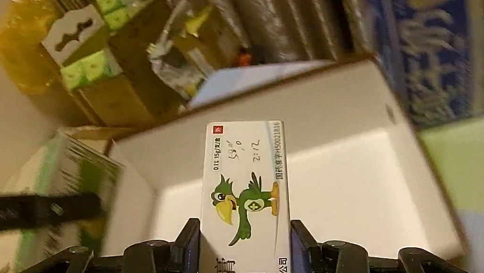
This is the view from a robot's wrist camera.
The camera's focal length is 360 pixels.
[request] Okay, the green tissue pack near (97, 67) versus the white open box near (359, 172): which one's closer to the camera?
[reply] The white open box.
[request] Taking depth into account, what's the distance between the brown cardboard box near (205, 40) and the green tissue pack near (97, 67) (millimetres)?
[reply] 369mm.
